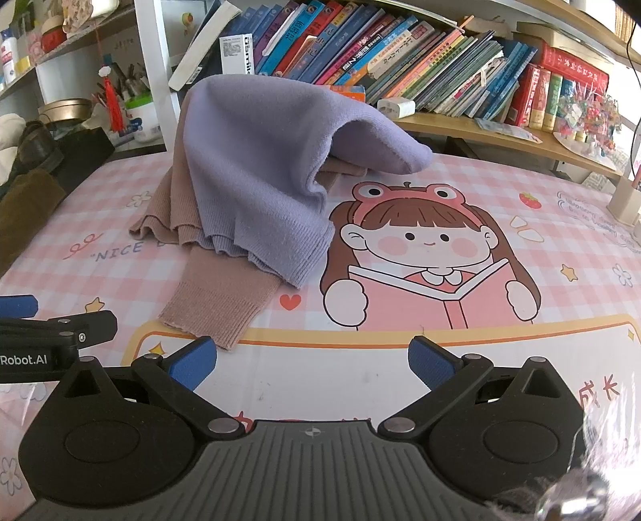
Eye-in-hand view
Query: For this image, determine the depth of the printed girl at [421, 257]. (in centimeters) Reply in plain English.
Result: 25.7 cm.
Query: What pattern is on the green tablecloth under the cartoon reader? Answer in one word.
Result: Pink
Query: what is distance between the purple hem at [281, 257] and the bookshelf at [441, 64]
(in centimeters) Reply in plain English.
Result: About 44.2 cm, straight-line.
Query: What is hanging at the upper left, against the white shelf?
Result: A red tassel ornament
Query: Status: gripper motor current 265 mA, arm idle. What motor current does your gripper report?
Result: Your gripper reports a motor current of 265 mA.
Query: What's the camera's distance to pixel [500, 82] (centimeters)? Reply in plain English.
Result: Approximately 37.4 cm.
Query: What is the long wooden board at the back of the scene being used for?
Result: Holding a row of books
Query: Which is more close to camera, the purple hem at [281, 257] or the bookshelf at [441, 64]? Reply in plain English.
Result: Should be the purple hem.
